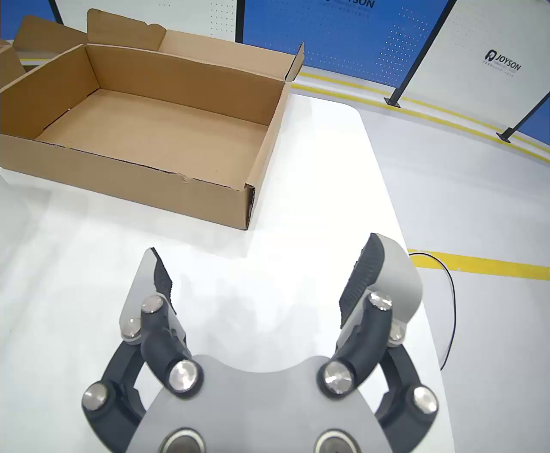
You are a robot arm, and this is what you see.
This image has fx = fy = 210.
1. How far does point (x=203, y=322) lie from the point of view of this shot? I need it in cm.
around 17.6 centimetres
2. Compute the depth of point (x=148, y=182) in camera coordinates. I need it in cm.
around 18.9 centimetres
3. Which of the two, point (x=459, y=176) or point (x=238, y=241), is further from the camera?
point (x=459, y=176)
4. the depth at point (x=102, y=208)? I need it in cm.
around 22.0 centimetres
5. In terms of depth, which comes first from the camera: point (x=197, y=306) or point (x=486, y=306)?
point (x=197, y=306)
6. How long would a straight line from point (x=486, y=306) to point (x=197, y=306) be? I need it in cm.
around 133.1 centimetres
